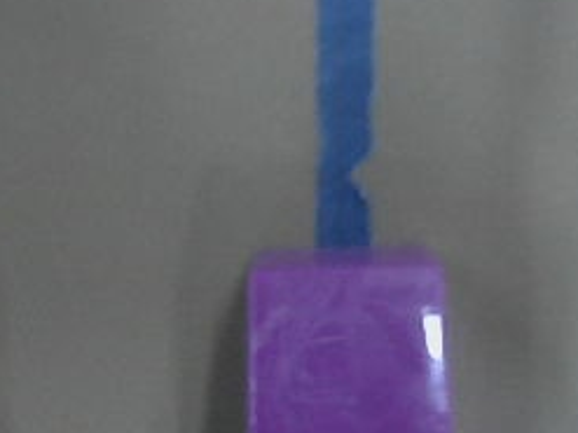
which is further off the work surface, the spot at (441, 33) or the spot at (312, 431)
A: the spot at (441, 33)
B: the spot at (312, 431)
B

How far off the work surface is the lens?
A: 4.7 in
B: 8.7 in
B

